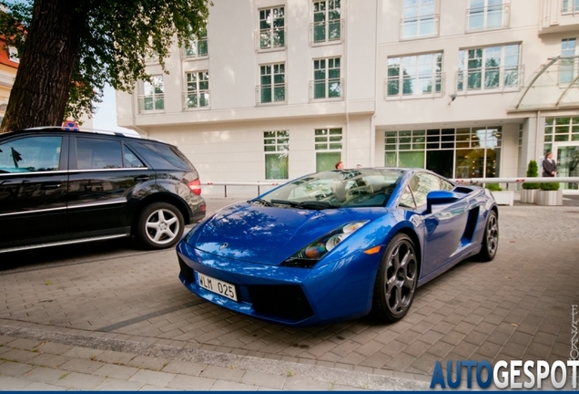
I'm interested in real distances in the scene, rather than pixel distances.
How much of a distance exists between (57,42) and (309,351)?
24.1 feet

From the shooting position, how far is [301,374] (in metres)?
1.94

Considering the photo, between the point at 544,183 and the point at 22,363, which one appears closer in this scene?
the point at 22,363

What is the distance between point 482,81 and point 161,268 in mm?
16749

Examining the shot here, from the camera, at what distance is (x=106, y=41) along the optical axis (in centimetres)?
926

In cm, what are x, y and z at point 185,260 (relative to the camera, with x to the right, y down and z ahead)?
(-90, 55, 270)

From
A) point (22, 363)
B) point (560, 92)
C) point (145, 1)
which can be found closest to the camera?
point (22, 363)

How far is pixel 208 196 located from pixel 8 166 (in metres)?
12.8

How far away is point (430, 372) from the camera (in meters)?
1.98

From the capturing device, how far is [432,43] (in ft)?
50.3

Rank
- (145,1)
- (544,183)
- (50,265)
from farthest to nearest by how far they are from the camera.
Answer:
(544,183) > (145,1) > (50,265)

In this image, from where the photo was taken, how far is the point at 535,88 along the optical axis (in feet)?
45.5

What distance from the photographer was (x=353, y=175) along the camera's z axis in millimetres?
3625

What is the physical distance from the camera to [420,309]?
2.87 m

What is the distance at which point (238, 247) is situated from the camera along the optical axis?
2459 mm

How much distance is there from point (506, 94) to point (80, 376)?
1821cm

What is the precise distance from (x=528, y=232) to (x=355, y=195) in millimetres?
5492

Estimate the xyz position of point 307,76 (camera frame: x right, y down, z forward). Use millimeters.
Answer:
(895, -6083, 15805)

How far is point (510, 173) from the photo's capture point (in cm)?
1619

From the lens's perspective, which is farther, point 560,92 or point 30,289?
point 560,92

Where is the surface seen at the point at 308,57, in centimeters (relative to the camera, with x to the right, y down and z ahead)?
(94, -701, 1572)

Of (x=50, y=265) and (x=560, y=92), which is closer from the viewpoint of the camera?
(x=50, y=265)

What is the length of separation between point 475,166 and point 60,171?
59.4ft
